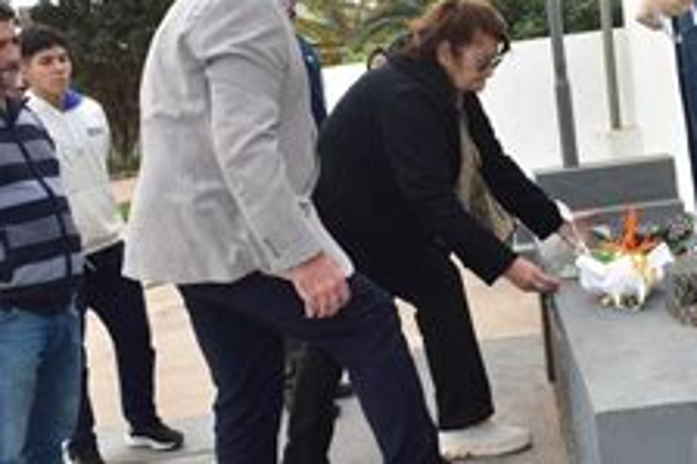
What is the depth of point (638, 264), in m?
2.951
